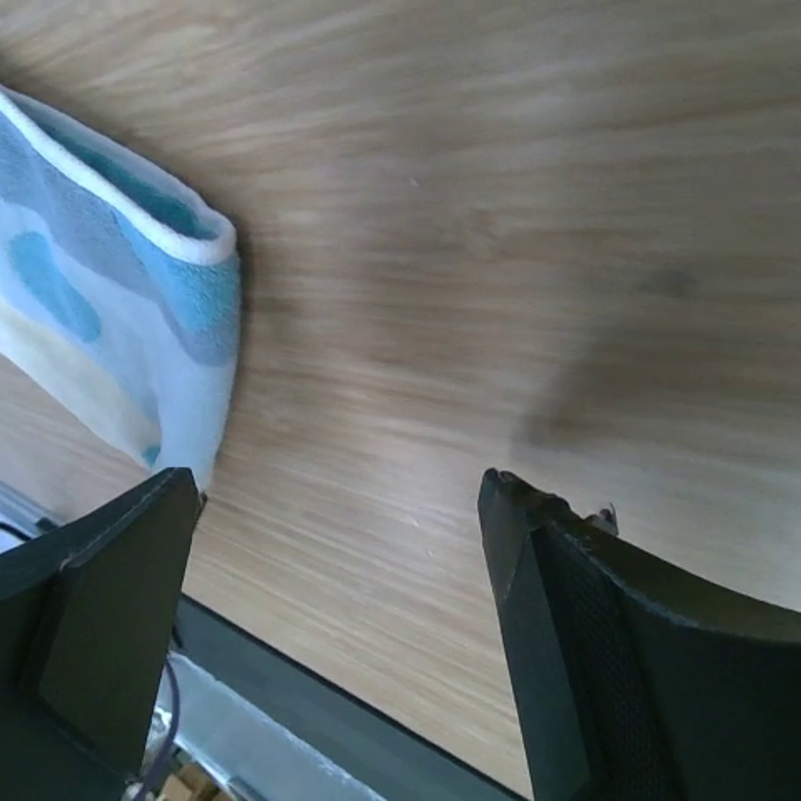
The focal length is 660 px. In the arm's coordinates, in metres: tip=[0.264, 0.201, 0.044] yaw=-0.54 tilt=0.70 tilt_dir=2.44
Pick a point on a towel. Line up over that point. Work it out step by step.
Towel: at (75, 257)
Going straight down, the gripper lands at: (417, 403)
Error right in the image ≈ -0.117 m
Error up in the image ≈ 0.007 m
Image right, in the arm's axes = (cos(yaw), sin(yaw)) = (cos(-0.54), sin(-0.54)) = (0.858, -0.514)
Image up, in the arm's axes = (-sin(yaw), cos(yaw)) = (0.514, 0.858)
Move = error right × image right + error up × image up = -0.117 × (0.858, -0.514) + 0.007 × (0.514, 0.858) = (-0.097, 0.066) m
Goal = tip + move = (0.264, 0.201) + (-0.097, 0.066) = (0.167, 0.267) m
Length of the move = √((-0.097)² + 0.066²) = 0.117 m
Lined up before the move (within 0.02 m)? 0.117 ≥ 0.02, so no
